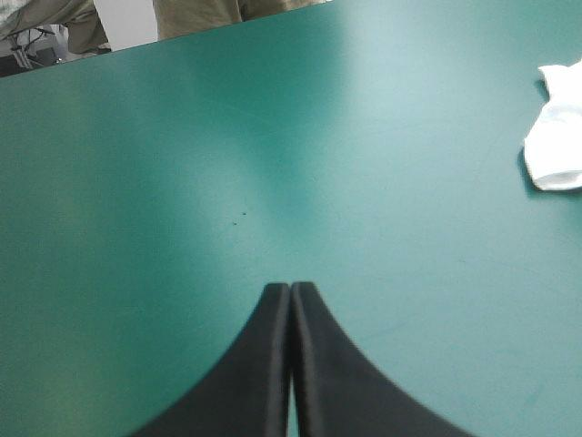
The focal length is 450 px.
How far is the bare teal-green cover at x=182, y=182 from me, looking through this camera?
Approx. 428 millimeters.

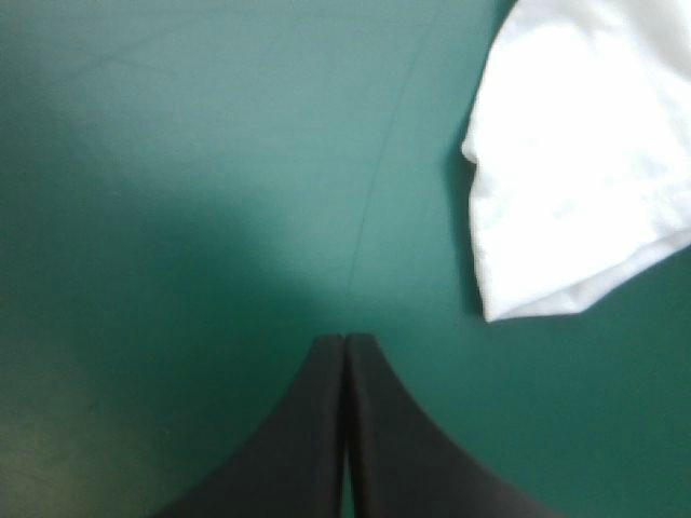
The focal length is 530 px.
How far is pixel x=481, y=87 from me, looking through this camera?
Approx. 174 millimeters.

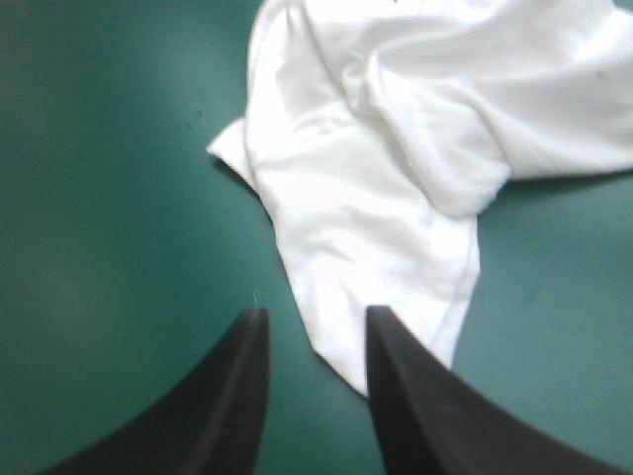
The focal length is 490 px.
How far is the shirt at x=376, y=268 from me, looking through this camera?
Approx. 260 millimeters.

